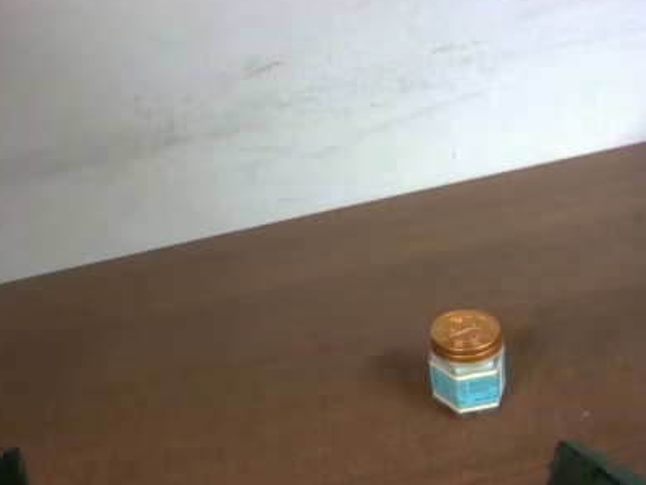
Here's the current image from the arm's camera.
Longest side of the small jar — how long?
About 6.0 cm.
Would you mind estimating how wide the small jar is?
Probably around 4.1 cm.
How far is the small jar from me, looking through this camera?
Somewhere near 30.0 cm.
